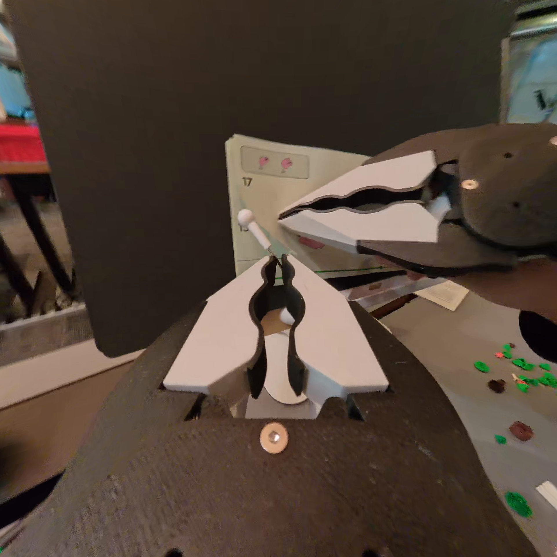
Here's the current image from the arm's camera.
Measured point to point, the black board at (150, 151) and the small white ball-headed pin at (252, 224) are 6 cm apart.
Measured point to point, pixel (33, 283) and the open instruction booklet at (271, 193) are 210 cm apart.
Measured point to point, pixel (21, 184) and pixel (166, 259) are 145 cm apart.
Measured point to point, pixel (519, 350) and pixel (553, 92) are 712 cm apart.
